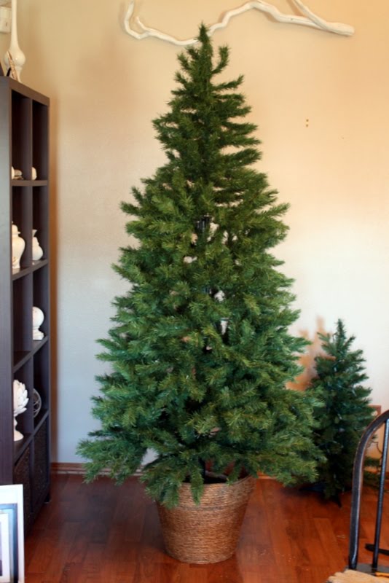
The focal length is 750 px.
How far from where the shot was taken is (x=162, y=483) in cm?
262

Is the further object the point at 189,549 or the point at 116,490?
the point at 116,490

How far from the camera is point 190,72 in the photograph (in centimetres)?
265

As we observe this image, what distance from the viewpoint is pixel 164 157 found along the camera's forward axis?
3.54 meters

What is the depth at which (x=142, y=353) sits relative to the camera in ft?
8.69

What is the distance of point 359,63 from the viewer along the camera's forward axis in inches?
137

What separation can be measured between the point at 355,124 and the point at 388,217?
47 centimetres

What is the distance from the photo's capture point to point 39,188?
10.6 feet

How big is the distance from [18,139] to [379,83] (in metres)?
1.69

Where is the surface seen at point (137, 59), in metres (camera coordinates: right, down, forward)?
(-0.27, -1.08, 3.49)

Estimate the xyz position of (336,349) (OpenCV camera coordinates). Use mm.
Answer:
(653, 267, 3455)

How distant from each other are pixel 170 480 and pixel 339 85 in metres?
1.99

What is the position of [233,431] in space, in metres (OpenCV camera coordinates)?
(0.14, 0.49, 2.60)

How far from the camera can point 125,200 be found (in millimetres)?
3582

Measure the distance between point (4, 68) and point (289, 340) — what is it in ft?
5.96

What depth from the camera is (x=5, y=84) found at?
2502 millimetres

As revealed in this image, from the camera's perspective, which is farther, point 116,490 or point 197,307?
point 116,490

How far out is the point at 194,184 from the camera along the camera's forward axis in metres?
2.67

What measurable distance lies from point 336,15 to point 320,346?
1547 mm

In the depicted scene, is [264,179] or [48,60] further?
[48,60]

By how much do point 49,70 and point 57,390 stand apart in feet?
5.03
